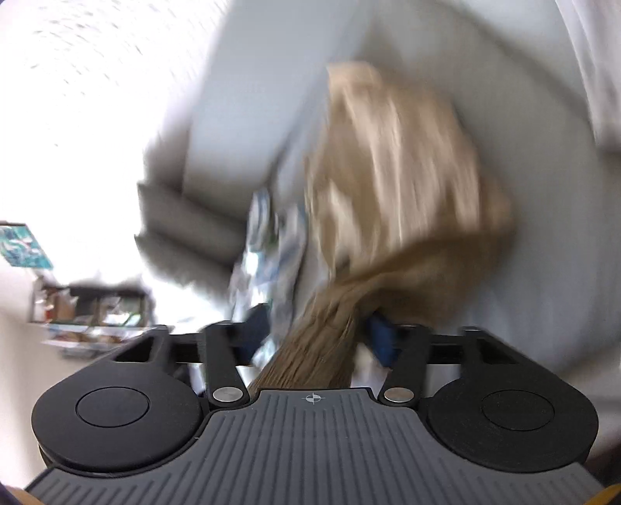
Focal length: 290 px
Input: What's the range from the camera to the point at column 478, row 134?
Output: 23.1 cm
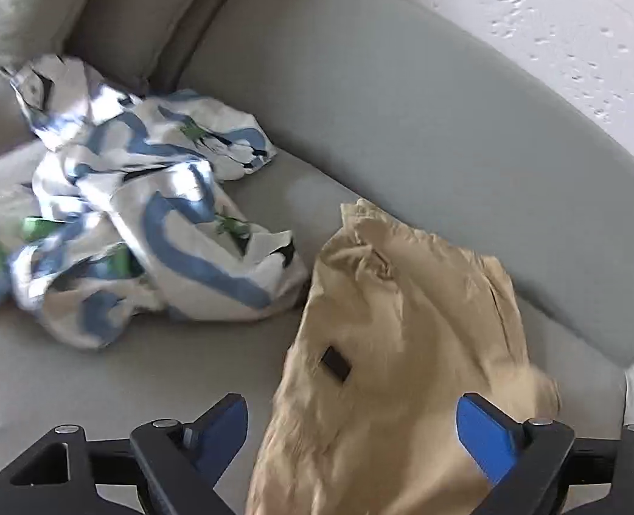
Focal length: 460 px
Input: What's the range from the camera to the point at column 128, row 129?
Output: 47.6 cm
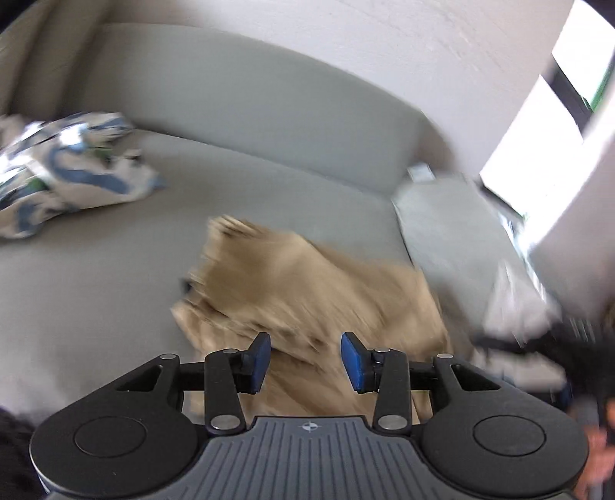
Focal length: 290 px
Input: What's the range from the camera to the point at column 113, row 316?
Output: 19.5 cm
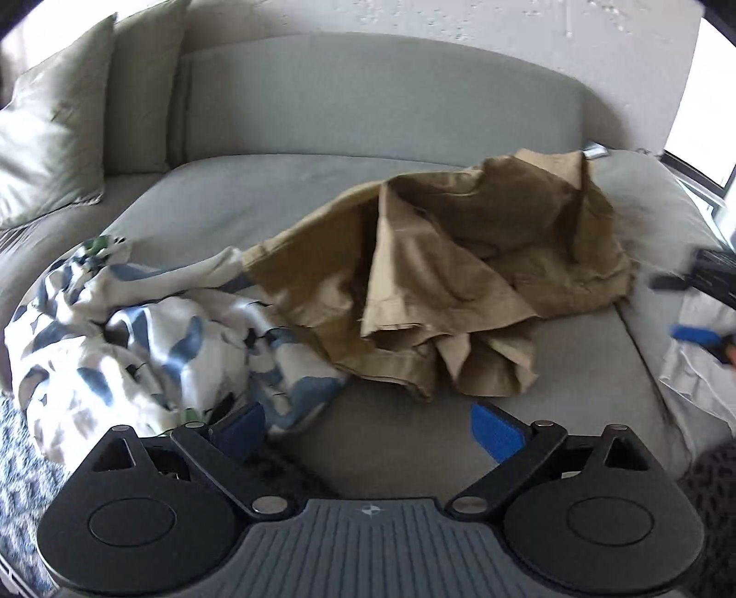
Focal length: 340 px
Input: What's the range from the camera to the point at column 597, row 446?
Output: 7.5 cm
